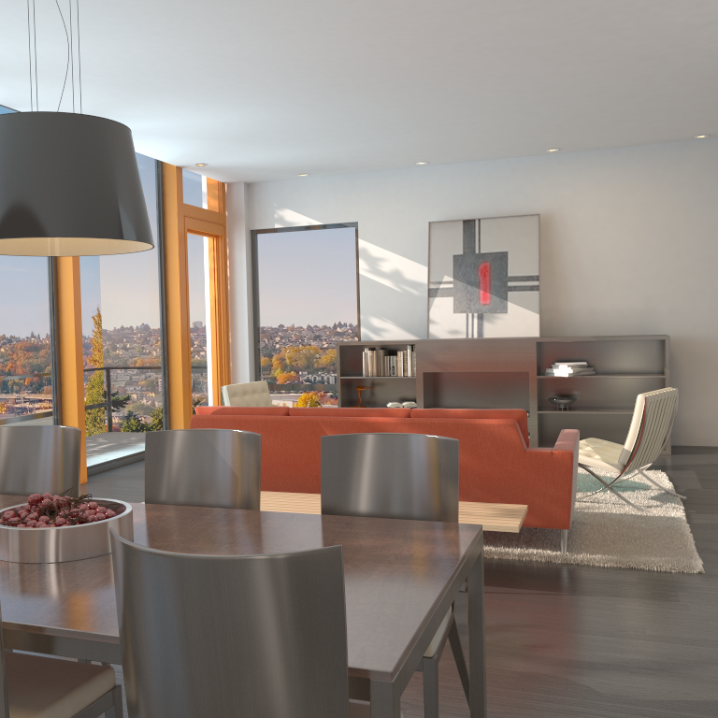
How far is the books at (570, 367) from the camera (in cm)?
857.5
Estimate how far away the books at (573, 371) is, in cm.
857.6
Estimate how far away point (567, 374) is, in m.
8.558
